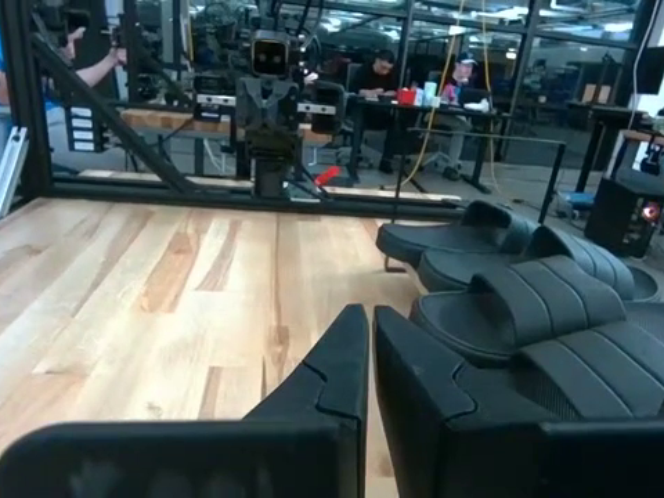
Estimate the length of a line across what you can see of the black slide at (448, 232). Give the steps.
Physical span: about 17.7 cm
Edges: (376, 242), (533, 222)
Apparent span = sqrt((533 - 376)^2 + (242 - 222)^2) = 158 px
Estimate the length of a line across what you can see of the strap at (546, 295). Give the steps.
Physical span: about 8.1 cm
Edges: (485, 312), (598, 282)
Apparent span = sqrt((598 - 485)^2 + (312 - 282)^2) = 117 px
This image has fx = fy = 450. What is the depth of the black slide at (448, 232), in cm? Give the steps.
Depth = focal length * physical span / apparent span = 450 * 17.7 / 158 = 50.4 cm
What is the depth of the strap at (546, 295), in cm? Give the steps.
Depth = focal length * physical span / apparent span = 450 * 8.1 / 117 = 31.2 cm
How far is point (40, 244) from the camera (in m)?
0.55
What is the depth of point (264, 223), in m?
0.69
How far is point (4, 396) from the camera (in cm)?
31.6
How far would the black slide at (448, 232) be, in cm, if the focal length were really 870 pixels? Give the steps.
Depth = focal length * physical span / apparent span = 870 * 17.7 / 158 = 97.5 cm
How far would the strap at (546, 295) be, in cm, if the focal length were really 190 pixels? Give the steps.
Depth = focal length * physical span / apparent span = 190 * 8.1 / 117 = 13.2 cm
